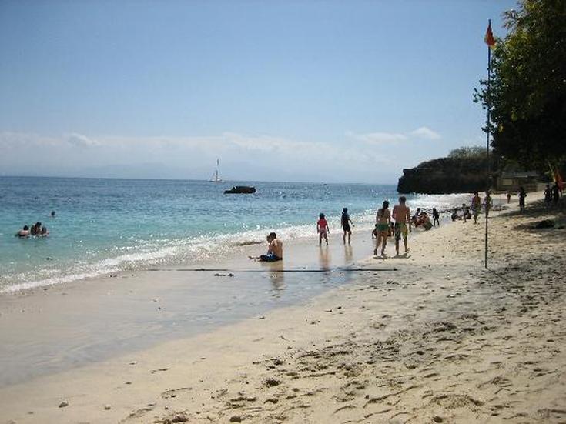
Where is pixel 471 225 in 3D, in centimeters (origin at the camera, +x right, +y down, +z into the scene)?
(1076, 75, 2741)

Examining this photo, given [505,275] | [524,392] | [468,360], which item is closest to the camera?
[524,392]

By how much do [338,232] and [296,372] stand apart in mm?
25459

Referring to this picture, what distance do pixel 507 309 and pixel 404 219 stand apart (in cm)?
952

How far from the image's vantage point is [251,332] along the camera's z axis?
24.1ft

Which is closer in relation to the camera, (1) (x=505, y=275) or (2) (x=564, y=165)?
(1) (x=505, y=275)

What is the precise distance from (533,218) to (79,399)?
2427 cm

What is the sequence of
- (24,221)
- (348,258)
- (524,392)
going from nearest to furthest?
(524,392), (348,258), (24,221)

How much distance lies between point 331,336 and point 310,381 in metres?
1.85

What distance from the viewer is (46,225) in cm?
3483

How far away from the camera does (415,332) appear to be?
6.44 m

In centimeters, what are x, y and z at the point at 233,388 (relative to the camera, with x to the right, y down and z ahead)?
(-51, 183, 499)

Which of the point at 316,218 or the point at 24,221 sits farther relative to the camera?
the point at 316,218

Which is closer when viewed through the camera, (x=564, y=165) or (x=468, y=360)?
(x=468, y=360)

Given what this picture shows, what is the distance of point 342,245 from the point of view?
22326mm

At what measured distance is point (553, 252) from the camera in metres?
13.2

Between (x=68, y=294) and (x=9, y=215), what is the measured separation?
1511 inches

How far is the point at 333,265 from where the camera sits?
15.2m

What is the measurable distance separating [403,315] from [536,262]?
19.8 feet

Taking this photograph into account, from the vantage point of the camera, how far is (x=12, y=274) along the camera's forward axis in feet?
47.9

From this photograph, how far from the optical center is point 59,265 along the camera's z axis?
16.4 m

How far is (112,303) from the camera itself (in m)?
10.0

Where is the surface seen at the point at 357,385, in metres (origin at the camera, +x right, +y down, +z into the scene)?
(0.72, 1.68, 4.65)
